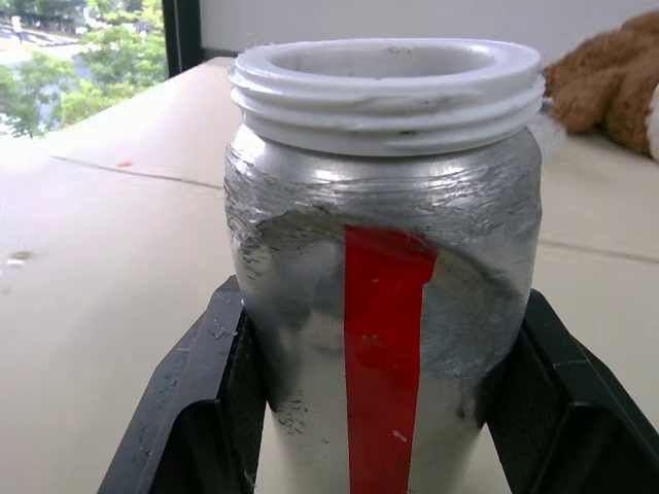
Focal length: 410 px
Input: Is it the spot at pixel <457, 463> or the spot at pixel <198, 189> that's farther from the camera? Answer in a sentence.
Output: That would be the spot at pixel <198, 189>.
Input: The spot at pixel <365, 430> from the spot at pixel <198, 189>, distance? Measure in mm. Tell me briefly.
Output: Straight line: 211 mm.
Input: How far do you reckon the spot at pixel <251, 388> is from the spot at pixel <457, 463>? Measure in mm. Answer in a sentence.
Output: It's about 43 mm.
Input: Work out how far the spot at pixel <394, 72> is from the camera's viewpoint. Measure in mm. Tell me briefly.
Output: Roughly 76 mm.
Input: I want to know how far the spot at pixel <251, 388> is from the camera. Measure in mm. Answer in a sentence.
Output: It's roughly 71 mm from the lens.
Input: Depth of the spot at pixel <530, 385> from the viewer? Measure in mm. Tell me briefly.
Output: Depth: 63 mm.
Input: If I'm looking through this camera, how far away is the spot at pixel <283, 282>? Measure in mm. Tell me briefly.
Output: Looks like 61 mm.
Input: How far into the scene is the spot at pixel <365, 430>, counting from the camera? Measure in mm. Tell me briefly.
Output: Roughly 68 mm from the viewpoint.
